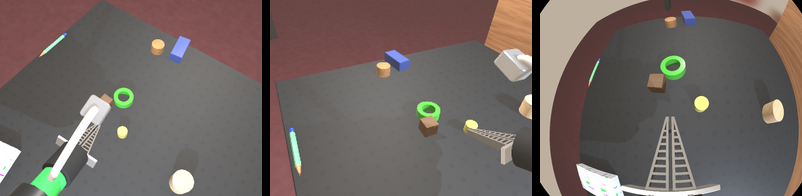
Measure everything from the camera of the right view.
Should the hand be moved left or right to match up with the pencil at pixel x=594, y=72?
Left, judging by the image.

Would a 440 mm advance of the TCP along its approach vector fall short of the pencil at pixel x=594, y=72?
No.

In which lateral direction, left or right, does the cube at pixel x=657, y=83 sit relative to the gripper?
Confirmed: left.

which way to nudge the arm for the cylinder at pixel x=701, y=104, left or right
The answer is right.

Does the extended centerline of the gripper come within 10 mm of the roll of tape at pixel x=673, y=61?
No.

